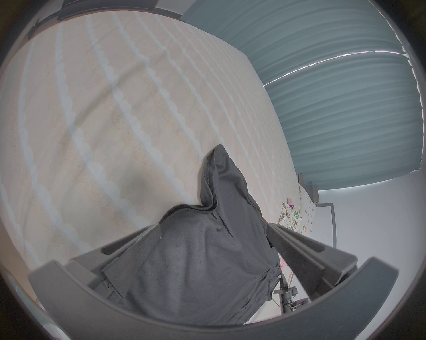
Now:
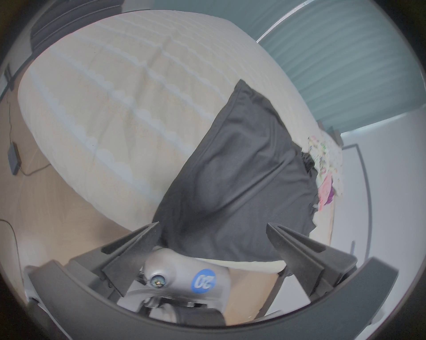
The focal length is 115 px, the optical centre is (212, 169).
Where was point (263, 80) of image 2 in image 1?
[252, 139]
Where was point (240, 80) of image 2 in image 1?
[219, 146]
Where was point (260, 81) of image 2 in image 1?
[247, 141]
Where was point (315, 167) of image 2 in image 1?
hidden
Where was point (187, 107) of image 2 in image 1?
[111, 205]
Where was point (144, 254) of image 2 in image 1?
on the gripper
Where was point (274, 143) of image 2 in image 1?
[233, 235]
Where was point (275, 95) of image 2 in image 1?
[260, 159]
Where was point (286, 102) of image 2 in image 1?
[270, 165]
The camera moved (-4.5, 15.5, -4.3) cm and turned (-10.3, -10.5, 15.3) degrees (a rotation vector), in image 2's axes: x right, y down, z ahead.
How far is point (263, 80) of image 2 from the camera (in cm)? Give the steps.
Same point in image 1: (252, 139)
Lens distortion: too large to triangulate
Depth by eye ≈ 37.6 cm
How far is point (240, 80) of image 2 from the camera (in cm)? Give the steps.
Same point in image 1: (219, 146)
Lens distortion: too large to triangulate
Depth by eye ≈ 27.2 cm
